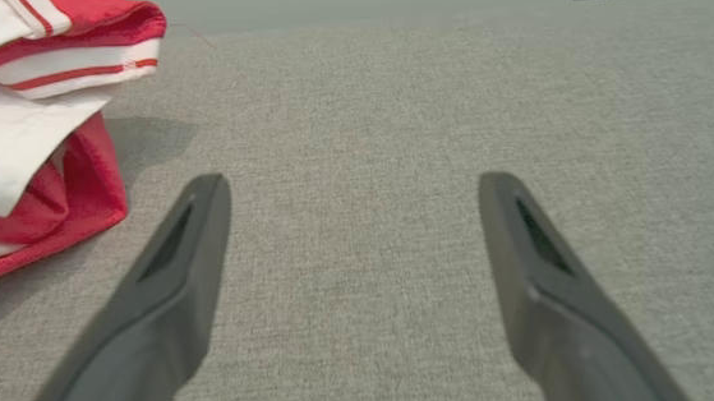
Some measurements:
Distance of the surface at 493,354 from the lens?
20.2cm
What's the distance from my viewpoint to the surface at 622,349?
7.1cm
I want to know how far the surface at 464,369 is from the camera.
19.9cm
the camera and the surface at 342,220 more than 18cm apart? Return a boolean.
true
